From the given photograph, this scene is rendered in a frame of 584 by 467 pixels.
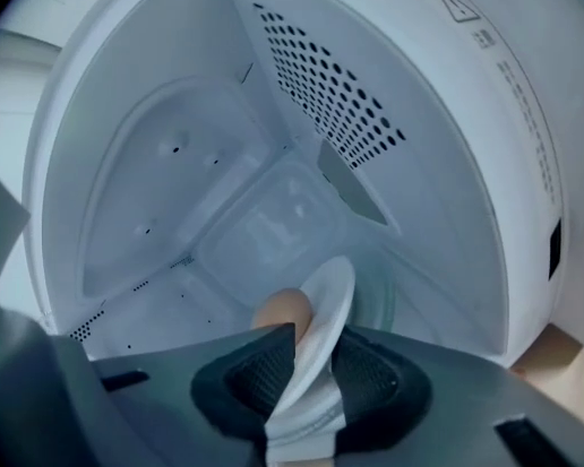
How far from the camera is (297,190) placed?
279 millimetres

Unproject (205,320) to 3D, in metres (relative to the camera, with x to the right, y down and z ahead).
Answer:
(-0.154, 0.150, 0.266)

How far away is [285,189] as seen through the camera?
0.923 ft

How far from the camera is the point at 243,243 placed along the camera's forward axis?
31.2cm

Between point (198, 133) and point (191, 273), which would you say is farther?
point (191, 273)

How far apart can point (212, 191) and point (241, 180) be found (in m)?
0.047

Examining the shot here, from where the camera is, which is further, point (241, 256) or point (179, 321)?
point (241, 256)

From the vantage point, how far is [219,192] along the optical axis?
0.788ft

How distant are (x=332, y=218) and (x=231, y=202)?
171 mm

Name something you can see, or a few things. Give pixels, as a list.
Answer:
- food (280, 313)
- white plate (327, 290)

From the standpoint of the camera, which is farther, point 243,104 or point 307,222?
point 307,222

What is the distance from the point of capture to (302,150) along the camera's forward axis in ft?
0.689

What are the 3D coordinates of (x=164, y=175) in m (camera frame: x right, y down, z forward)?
(-0.114, -0.052, 0.133)

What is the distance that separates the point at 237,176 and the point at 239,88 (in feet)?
0.508

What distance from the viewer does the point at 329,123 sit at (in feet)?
0.243

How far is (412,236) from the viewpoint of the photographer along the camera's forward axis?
0.256ft

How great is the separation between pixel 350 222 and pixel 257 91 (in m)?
0.221

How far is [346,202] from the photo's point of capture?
0.189m
